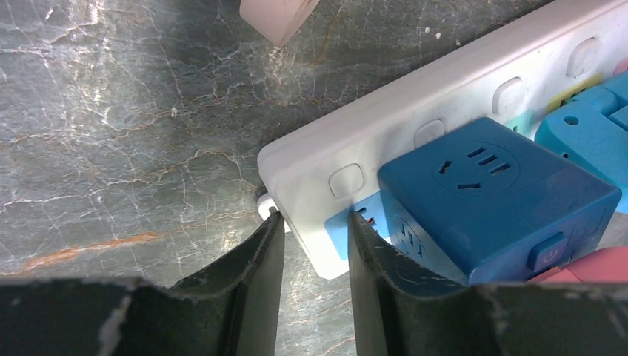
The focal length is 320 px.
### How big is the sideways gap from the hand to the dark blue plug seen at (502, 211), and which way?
Right 6.3 centimetres

